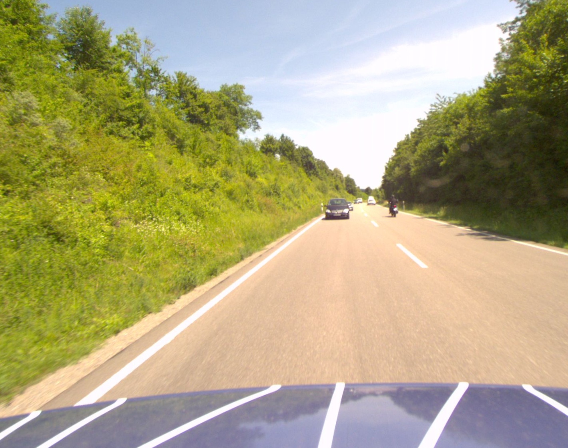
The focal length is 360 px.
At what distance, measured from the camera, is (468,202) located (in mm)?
29947

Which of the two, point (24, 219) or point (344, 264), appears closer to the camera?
point (344, 264)

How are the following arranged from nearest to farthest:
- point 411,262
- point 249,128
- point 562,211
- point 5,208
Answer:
point 411,262, point 5,208, point 562,211, point 249,128

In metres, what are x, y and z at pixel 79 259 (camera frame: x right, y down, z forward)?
(-4.45, 0.77, 9.11)

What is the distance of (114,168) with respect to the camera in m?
18.1

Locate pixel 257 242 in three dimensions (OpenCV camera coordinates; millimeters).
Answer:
(-777, 632, 13262)

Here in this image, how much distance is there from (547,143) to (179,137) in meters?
30.1

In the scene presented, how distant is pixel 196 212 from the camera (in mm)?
18697

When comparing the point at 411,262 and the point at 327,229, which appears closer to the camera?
the point at 411,262

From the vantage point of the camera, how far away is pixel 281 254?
11366mm

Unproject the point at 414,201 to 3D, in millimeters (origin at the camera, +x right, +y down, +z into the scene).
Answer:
(22958, -3928, 60149)

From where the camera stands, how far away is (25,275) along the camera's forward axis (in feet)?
27.1

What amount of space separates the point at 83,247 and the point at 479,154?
85.0 feet

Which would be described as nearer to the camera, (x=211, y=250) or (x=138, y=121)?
(x=211, y=250)

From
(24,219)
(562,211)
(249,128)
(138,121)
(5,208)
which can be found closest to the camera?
(24,219)

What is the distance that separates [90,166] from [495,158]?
23427 millimetres

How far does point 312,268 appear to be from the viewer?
896 centimetres

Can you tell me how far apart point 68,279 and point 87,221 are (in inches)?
142

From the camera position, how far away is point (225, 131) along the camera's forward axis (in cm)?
6148

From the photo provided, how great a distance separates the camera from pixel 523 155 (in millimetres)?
19389

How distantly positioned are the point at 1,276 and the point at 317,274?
6122 millimetres

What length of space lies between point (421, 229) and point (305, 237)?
20.3 ft

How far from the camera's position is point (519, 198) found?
65.6 feet
